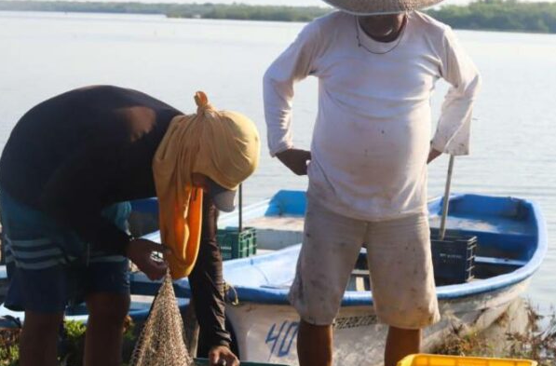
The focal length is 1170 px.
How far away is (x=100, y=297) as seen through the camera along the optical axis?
4594mm

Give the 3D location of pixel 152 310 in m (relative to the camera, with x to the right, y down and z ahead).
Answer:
(-0.47, 0.47, 4.34)

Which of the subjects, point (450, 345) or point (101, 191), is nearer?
point (101, 191)

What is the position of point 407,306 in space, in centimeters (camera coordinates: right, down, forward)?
(57, 54, 511)

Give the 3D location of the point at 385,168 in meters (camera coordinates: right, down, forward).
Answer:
(0.46, -0.06, 4.96)

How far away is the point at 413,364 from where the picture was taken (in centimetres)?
493

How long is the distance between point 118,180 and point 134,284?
3530 mm

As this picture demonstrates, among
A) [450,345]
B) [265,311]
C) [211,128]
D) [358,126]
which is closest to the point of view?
[211,128]

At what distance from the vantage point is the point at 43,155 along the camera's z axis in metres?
4.30

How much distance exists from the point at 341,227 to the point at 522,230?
20.7ft

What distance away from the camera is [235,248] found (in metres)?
9.17

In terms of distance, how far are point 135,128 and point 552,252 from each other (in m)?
11.2

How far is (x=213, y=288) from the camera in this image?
4.46 meters

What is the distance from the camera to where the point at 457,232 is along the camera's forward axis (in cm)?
1052

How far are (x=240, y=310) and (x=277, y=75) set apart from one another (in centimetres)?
204

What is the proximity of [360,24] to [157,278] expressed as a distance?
150cm

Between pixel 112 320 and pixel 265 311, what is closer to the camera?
pixel 112 320

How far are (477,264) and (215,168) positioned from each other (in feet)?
19.9

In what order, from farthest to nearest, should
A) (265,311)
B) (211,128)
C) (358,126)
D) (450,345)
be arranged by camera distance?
(450,345) > (265,311) > (358,126) > (211,128)

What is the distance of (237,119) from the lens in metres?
4.05

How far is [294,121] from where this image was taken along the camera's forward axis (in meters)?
24.7

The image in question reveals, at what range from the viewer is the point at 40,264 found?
14.3 feet
